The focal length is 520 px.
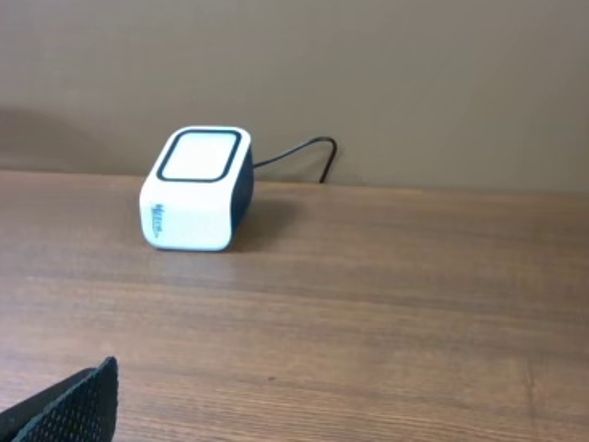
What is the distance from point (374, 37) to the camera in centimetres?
54.6

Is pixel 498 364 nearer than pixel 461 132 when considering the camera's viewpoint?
Yes

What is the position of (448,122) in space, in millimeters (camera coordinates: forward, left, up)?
(568, -174, 111)

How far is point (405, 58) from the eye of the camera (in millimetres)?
548

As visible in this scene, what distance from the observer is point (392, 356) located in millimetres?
367

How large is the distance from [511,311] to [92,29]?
1.792 feet

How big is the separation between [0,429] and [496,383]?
32.1 cm

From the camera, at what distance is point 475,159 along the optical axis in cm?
58.1

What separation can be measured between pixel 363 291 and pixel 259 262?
0.352ft

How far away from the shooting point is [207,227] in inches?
19.82

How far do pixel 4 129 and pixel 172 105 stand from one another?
0.24m

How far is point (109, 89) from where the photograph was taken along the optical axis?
65.6 cm

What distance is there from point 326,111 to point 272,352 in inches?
12.33

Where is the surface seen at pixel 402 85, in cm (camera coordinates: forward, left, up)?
(56.2, -12.0, 14.9)

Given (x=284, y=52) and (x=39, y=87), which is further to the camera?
(x=39, y=87)

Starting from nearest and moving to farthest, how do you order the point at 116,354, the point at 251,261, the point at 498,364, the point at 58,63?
1. the point at 498,364
2. the point at 116,354
3. the point at 251,261
4. the point at 58,63

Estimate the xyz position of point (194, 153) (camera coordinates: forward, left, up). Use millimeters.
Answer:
(536, 97, 68)

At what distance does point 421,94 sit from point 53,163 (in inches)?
19.20

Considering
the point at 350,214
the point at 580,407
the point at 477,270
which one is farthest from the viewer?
the point at 350,214

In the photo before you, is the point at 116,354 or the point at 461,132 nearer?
the point at 116,354

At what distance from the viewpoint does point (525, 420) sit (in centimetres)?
30.6

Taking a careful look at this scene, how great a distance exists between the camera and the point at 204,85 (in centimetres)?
62.2

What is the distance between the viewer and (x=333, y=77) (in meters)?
0.58
